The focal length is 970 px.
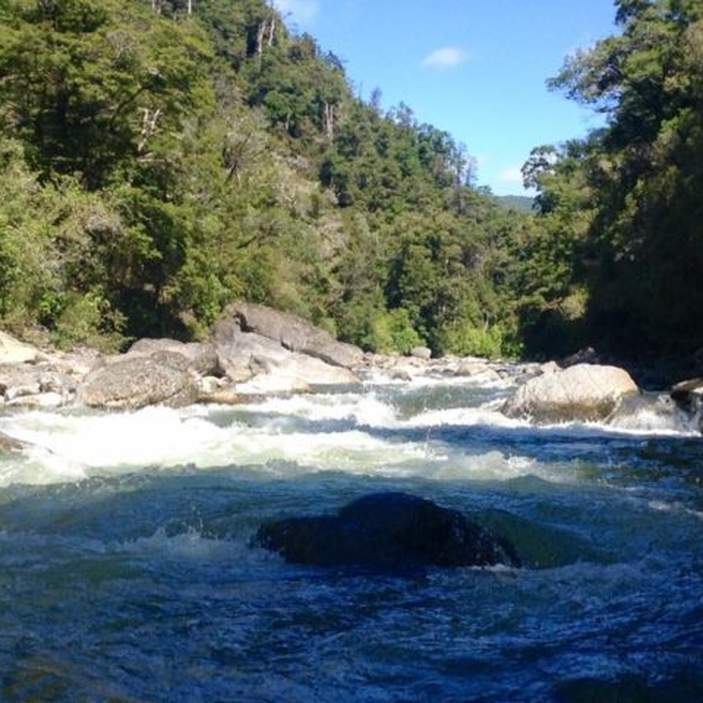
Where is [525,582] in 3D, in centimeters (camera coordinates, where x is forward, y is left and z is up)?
(632, -113, -151)

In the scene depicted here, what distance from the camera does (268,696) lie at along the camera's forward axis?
4350mm

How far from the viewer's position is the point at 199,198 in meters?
35.3

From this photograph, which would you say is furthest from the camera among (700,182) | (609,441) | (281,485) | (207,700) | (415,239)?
(415,239)

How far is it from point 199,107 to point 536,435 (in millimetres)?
22407

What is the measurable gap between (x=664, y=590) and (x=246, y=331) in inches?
1304

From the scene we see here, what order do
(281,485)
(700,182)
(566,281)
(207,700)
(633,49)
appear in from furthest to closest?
1. (566,281)
2. (633,49)
3. (700,182)
4. (281,485)
5. (207,700)

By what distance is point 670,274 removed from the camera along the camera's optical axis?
86.9 feet

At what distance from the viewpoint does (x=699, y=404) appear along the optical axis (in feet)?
51.9

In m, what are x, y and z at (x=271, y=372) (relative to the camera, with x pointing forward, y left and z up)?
(33.28, 2.74, -0.72)

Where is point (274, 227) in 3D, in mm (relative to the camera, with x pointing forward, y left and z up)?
(45945, 3649, 5888)

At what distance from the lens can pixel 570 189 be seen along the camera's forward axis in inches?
2143

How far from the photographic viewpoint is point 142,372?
1984 cm

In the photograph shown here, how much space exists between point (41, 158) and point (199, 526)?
25084 mm

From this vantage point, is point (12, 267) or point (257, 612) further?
point (12, 267)

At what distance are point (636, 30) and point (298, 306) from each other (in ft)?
64.5

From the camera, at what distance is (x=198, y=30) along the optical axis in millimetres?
36941

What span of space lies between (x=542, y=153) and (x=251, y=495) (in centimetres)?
5729

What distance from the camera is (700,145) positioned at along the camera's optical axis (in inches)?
856

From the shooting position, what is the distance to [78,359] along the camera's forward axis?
25.2 metres

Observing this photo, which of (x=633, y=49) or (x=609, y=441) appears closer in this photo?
(x=609, y=441)

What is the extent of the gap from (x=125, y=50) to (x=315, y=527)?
2598 centimetres

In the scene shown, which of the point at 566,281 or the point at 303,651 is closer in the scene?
the point at 303,651
